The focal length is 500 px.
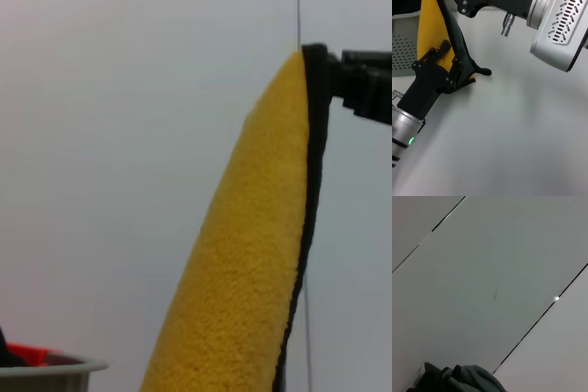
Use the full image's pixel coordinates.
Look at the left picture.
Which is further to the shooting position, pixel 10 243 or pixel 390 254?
pixel 390 254

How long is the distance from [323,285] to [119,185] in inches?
10.26

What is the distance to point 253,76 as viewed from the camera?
1.885 feet

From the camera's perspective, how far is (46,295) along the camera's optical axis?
1.406 ft

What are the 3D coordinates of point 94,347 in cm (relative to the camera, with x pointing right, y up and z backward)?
(-8.9, -13.4, -44.1)

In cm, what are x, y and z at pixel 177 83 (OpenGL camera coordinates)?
(-1.9, 11.8, -52.5)

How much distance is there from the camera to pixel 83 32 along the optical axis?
48.8cm

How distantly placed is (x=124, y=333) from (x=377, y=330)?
0.321 metres

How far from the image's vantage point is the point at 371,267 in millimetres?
605

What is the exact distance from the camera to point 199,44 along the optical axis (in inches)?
21.57

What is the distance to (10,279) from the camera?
418mm

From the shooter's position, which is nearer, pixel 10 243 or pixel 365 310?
pixel 10 243

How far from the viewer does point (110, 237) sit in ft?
1.516

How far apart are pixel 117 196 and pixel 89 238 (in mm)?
48

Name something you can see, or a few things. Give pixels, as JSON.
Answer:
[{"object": "yellow towel", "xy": [261, 245]}]

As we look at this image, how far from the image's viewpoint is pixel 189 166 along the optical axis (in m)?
0.512

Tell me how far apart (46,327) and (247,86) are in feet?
1.094
